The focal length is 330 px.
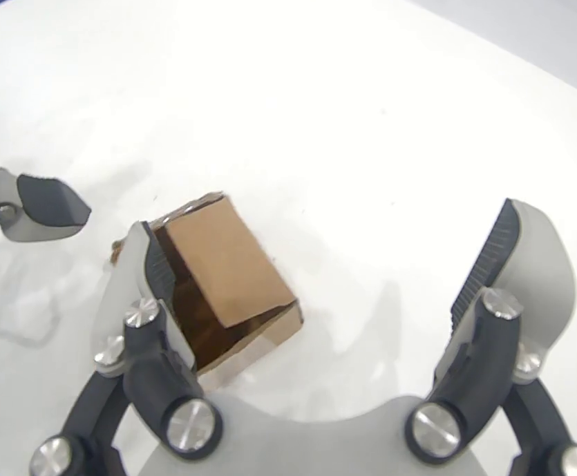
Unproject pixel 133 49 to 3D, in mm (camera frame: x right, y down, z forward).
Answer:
(-182, -224, 375)

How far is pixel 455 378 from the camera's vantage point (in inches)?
2.76

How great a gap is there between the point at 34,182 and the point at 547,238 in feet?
0.837

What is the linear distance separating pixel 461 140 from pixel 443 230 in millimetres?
104

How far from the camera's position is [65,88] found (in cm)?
35.4

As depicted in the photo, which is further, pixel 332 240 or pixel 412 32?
pixel 412 32

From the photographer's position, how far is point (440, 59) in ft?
1.155

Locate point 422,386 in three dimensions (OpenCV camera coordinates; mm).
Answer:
(94, 101, 229)

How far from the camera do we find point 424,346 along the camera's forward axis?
239 millimetres

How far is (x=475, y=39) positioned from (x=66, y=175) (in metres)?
0.479

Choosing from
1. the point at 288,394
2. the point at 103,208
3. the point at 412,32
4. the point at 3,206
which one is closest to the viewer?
the point at 3,206

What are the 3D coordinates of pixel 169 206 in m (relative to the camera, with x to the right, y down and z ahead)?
(-0.100, -0.027, 0.291)

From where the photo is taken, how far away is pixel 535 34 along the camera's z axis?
1.289m

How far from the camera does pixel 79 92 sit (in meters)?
0.351

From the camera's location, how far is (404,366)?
0.234 meters

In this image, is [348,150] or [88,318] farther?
[348,150]

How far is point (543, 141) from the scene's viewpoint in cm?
30.2

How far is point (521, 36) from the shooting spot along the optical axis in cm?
128.6

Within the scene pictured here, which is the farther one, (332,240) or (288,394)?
(332,240)

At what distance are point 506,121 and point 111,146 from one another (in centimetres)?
39.8

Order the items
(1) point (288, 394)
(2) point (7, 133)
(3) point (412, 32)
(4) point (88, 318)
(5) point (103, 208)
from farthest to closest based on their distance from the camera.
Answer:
(3) point (412, 32) → (2) point (7, 133) → (5) point (103, 208) → (4) point (88, 318) → (1) point (288, 394)

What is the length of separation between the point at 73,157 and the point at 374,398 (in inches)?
13.14

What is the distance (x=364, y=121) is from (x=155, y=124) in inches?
8.35
